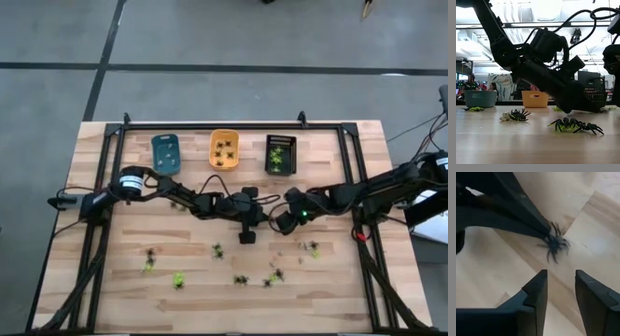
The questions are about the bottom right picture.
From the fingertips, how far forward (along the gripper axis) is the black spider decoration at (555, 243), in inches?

approx. 1.2 in

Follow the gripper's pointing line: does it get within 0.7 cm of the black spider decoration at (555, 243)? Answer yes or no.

no

